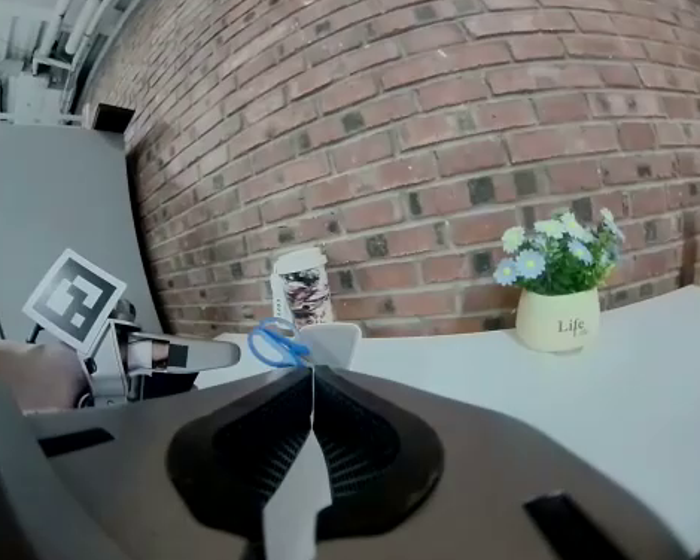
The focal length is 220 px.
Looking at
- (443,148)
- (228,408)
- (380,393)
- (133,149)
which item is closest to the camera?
(228,408)

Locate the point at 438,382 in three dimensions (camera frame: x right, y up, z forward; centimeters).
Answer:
(11.7, -13.3, 28.2)

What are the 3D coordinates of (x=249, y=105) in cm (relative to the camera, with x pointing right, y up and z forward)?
(-21.5, 39.5, 38.6)

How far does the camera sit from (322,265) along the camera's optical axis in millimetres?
365

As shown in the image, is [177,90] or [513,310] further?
[177,90]

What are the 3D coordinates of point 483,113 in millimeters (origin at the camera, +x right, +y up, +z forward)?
(225, 257, 289)

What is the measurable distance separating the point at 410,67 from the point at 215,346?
499 millimetres

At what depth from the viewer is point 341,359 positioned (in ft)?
0.991

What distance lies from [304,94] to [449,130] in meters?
0.280

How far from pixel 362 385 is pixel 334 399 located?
1.4cm

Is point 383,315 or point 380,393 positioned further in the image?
point 383,315

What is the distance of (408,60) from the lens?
0.287 m

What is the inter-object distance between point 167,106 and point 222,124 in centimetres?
31.1

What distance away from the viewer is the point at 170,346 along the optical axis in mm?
153

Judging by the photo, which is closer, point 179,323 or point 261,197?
point 261,197

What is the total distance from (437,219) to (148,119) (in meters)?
0.972

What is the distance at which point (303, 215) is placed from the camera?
0.429 m

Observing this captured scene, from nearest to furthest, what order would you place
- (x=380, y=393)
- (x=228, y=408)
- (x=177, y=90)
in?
(x=228, y=408), (x=380, y=393), (x=177, y=90)

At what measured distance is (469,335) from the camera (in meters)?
0.367

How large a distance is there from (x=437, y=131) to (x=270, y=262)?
0.419m

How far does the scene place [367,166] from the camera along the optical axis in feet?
1.205

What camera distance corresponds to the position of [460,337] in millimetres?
369

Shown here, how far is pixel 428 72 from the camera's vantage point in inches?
11.30
